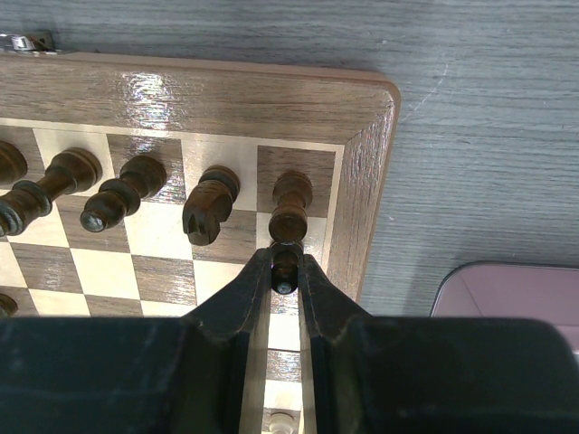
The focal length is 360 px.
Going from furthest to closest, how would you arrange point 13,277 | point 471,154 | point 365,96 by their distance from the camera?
point 13,277
point 471,154
point 365,96

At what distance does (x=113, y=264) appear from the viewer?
0.174 metres

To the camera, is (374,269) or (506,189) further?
(374,269)

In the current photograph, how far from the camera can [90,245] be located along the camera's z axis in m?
0.170

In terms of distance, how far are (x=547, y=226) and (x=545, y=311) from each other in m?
0.044

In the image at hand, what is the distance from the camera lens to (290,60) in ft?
0.477

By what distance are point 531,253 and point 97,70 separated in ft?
0.717

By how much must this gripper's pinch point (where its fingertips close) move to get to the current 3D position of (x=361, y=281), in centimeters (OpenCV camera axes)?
(3.7, 1.3, 2.1)

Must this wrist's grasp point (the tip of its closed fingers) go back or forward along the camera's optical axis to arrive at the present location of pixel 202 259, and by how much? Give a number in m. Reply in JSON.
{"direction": "forward", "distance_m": 0.020}

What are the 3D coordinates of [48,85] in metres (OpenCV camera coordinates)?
(-0.092, -0.050, 0.133)

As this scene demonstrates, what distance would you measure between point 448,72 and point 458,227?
0.077 meters

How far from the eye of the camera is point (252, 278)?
110 mm

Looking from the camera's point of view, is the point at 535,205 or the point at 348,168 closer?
the point at 348,168

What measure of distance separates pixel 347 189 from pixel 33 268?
0.163 m

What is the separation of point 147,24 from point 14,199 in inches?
3.31

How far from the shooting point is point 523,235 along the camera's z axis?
7.09 inches

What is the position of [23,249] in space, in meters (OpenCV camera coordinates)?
(-0.133, 0.016, 0.174)

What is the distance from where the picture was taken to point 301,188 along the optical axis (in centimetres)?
13.9

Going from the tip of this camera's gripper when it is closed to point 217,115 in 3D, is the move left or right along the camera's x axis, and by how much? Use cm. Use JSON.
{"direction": "left", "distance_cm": 2.5}

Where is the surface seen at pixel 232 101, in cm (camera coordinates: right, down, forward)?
(-2.1, -4.3, 13.1)

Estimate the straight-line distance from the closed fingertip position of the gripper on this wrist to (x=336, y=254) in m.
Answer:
0.027

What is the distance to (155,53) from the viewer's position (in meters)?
0.147

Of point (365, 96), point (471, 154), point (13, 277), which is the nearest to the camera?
point (365, 96)

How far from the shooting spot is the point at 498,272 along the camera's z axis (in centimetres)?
18.3

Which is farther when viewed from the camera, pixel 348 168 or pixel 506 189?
pixel 506 189

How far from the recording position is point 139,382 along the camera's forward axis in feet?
0.099

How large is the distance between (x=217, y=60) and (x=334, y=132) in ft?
0.194
